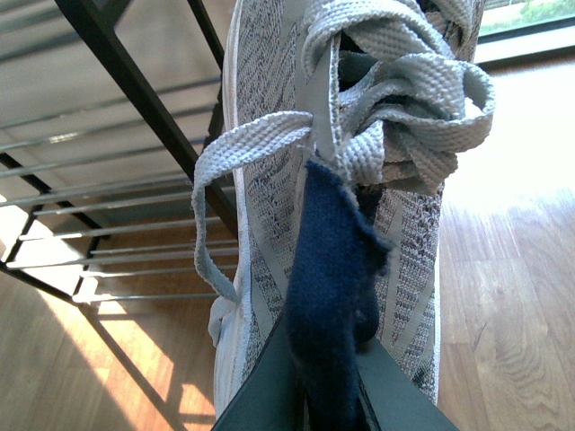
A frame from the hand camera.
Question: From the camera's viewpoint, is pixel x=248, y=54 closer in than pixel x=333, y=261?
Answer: nope

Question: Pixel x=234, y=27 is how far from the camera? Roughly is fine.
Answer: 15cm

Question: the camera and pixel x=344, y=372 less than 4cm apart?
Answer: nope

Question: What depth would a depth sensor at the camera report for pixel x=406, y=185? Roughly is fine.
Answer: 8cm

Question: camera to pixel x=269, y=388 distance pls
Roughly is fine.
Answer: 6cm

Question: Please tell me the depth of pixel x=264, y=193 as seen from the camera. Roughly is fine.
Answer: 12cm

